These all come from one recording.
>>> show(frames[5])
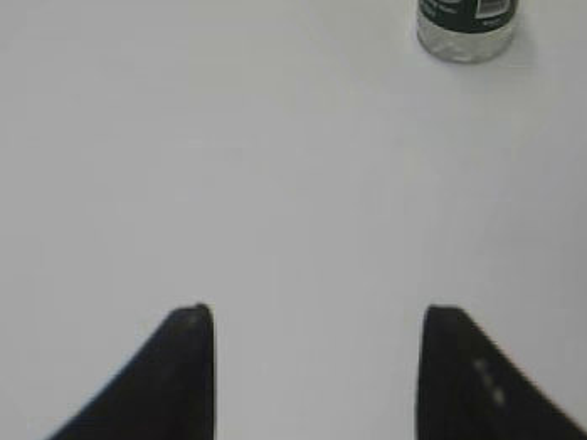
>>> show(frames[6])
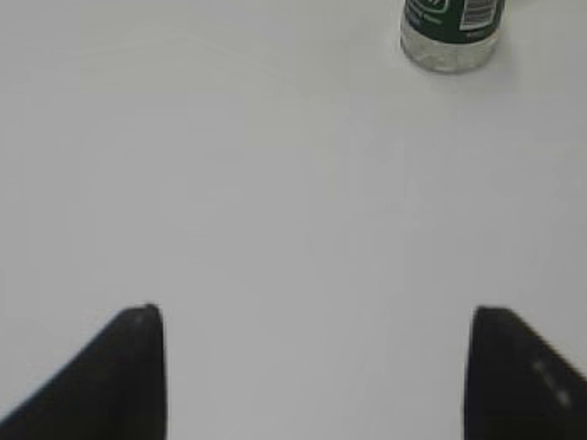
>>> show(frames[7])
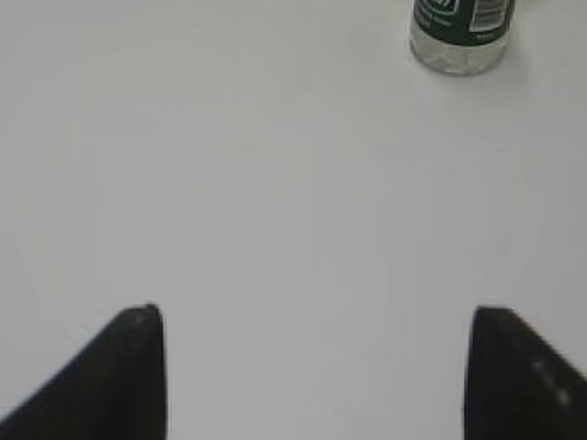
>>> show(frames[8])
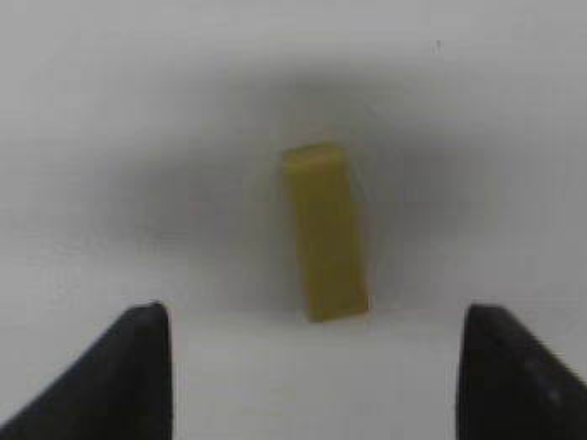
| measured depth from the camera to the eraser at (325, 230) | 164 mm |
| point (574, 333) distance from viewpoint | 185 mm |
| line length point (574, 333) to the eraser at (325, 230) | 63 mm |
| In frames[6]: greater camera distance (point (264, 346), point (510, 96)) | Point (510, 96) |
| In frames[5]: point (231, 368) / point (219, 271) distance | 52 mm |
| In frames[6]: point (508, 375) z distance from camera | 100 mm |
